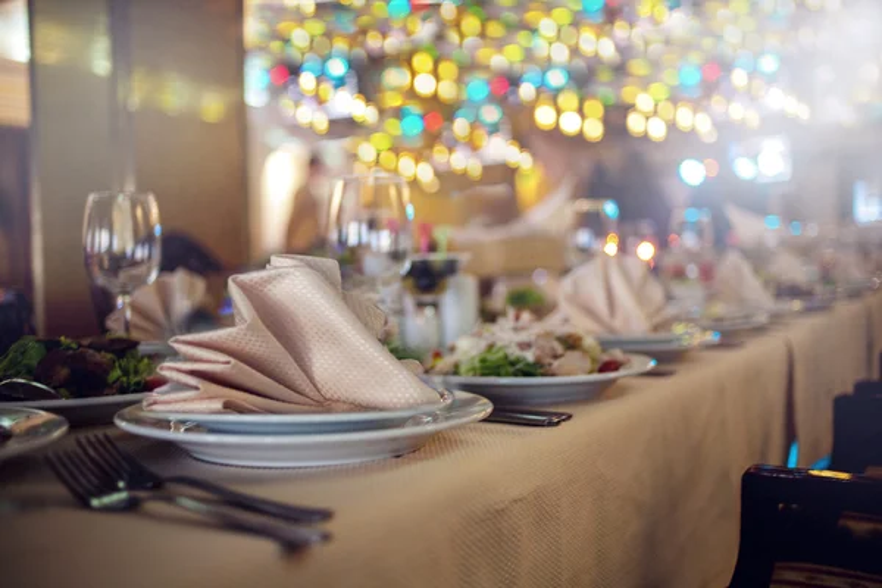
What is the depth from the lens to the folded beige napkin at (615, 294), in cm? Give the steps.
Opposite edges: (557, 310), (674, 310)
True span parallel to the image plane: about 21.0 cm
Span in pixels = 674 - 557 = 117 px
Focal length: about 870 px
Distance = focal length * true span / span in pixels = 870 * 21.0 / 117 = 156.2 cm
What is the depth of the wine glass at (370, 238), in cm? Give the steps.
Opposite edges: (390, 173), (386, 305)
True span parallel to the image plane: about 18.6 cm
Span in pixels = sqrt((390 - 386)^2 + (305 - 173)^2) = 132 px
Distance = focal length * true span / span in pixels = 870 * 18.6 / 132 = 122.6 cm
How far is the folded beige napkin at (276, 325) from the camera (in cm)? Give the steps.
Opposite edges: (145, 399), (440, 399)
True span parallel to the image plane: about 24.2 cm
Span in pixels = 440 - 145 = 295 px
Distance = focal length * true span / span in pixels = 870 * 24.2 / 295 = 71.4 cm
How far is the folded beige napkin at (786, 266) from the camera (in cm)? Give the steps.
Opposite edges: (767, 267), (808, 267)
True span parallel to the image plane: about 14.9 cm
Span in pixels = 808 - 767 = 41 px
Distance = focal length * true span / span in pixels = 870 * 14.9 / 41 = 316.2 cm
